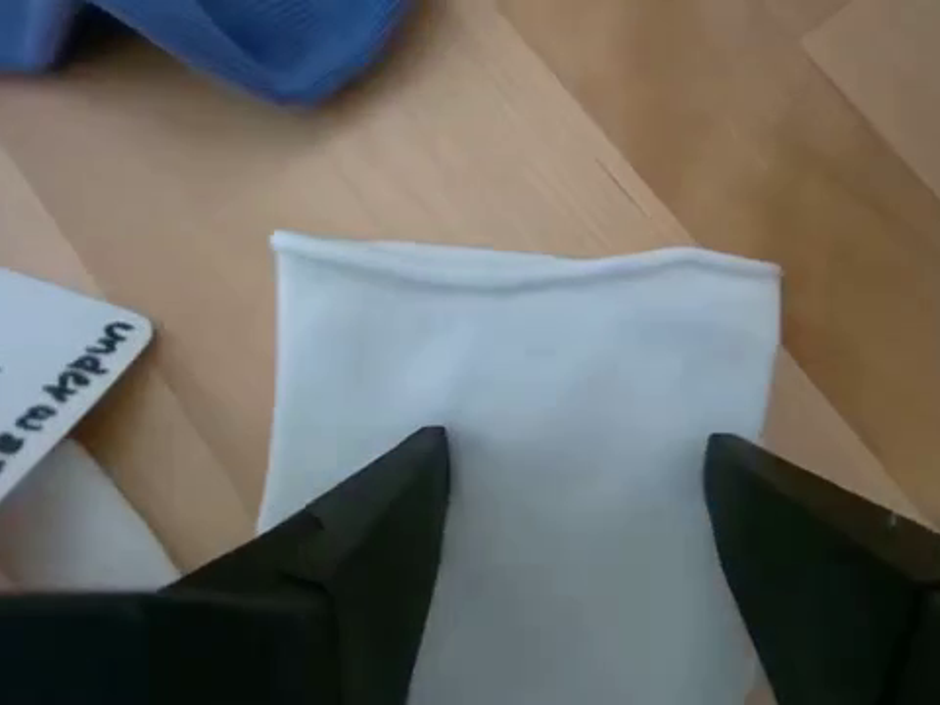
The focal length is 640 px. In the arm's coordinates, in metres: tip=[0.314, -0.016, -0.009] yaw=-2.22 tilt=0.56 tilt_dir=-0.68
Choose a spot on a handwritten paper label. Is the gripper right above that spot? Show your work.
Handwritten paper label: pixel (16, 410)
Going straight down, the gripper lands at: (579, 459)
Error right in the image ≈ -0.092 m
Error up in the image ≈ 0.007 m
Image right, in the arm's axes = (cos(yaw), sin(yaw)) = (cos(-2.22), sin(-2.22)) = (-0.605, -0.797)
Image up, in the arm's axes = (-sin(yaw), cos(yaw)) = (0.797, -0.605)
Move = error right × image right + error up × image up = -0.092 × (-0.605, -0.797) + 0.007 × (0.797, -0.605) = (0.061, 0.069) m
Target = tip + move = (0.314, -0.016) + (0.061, 0.069) = (0.375, 0.053) m
Distance to move = √(0.061² + 0.069²) = 0.092 m
Lined up (within 0.02 m)? 0.092 ≥ 0.02, so no
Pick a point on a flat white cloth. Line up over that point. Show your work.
Flat white cloth: pixel (525, 373)
Going straight down, the gripper lands at: (579, 459)
Error right in the image ≈ -0.009 m
Error up in the image ≈ 0.016 m
Image right, in the arm's axes = (cos(yaw), sin(yaw)) = (cos(-2.22), sin(-2.22)) = (-0.605, -0.797)
Image up, in the arm's axes = (-sin(yaw), cos(yaw)) = (0.797, -0.605)
Move = error right × image right + error up × image up = -0.009 × (-0.605, -0.797) + 0.016 × (0.797, -0.605) = (0.018, -0.003) m
Target = tip + move = (0.314, -0.016) + (0.018, -0.003) = (0.332, -0.019) m
Distance to move = √(0.018² + (-0.003)²) = 0.018 m
Lined up before moving (within 0.02 m)? 0.018 < 0.02, so yes
